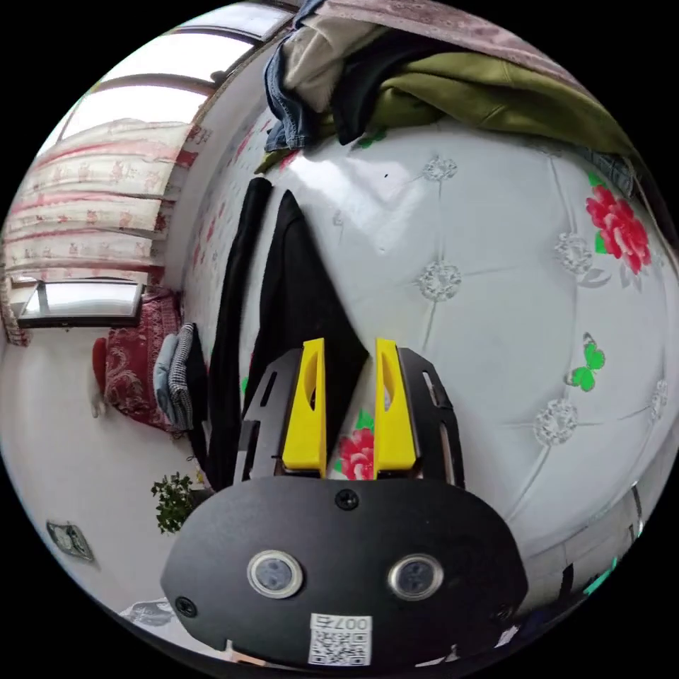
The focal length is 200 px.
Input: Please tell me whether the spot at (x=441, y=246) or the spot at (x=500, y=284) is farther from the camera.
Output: spot at (x=441, y=246)
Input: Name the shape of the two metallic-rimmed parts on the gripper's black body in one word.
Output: Round
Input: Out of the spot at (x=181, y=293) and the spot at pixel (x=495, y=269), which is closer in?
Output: spot at pixel (x=495, y=269)
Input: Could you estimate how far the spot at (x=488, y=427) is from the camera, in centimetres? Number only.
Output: 11.6
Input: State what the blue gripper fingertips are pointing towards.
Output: The fingertips are yellow, not blue; they point towards the white patterned surface and black cloth.
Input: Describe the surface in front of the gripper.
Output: It is a shiny white surface printed with a tufted pattern, flowers and butterflies.
